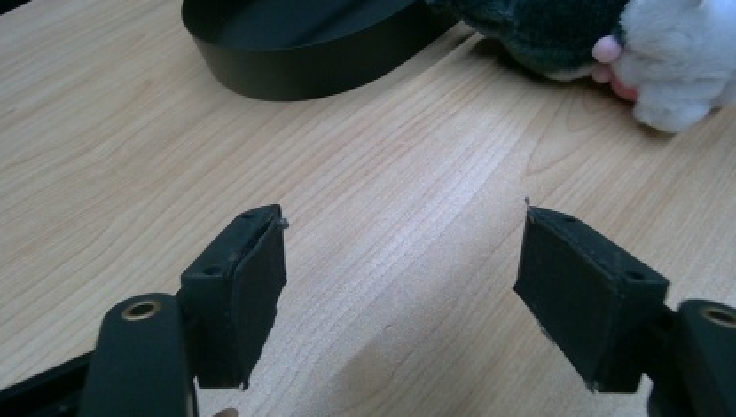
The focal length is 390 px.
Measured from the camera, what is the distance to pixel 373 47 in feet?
0.638

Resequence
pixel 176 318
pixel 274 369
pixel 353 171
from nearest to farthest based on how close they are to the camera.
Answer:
pixel 176 318
pixel 274 369
pixel 353 171

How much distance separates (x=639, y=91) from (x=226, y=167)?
0.182m

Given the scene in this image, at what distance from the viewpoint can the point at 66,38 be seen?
0.976ft

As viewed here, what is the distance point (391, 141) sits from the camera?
0.181 m

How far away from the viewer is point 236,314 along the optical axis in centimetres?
7.1

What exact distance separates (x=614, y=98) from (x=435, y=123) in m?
0.081

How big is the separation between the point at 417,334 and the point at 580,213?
0.076 metres

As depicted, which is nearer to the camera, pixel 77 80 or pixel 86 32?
pixel 77 80

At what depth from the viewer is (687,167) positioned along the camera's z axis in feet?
0.485

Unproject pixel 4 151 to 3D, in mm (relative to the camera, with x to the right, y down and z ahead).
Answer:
(-214, -33, 224)

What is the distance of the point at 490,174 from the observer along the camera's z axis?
0.161 meters

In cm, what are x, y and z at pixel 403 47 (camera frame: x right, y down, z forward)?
(1.9, -8.6, 20.6)

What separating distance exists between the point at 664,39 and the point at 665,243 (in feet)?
0.233

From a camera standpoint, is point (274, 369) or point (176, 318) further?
point (274, 369)

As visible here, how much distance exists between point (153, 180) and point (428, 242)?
140mm

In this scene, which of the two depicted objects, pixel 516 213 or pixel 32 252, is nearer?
pixel 516 213

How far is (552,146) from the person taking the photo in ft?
0.538

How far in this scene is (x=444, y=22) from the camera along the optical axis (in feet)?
0.712

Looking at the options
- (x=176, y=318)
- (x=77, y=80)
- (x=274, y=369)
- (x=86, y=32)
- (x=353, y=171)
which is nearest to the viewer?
(x=176, y=318)

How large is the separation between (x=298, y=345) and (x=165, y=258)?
0.074 m

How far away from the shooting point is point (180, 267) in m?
0.159

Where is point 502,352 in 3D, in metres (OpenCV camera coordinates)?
(0.042, 0.045, 0.121)
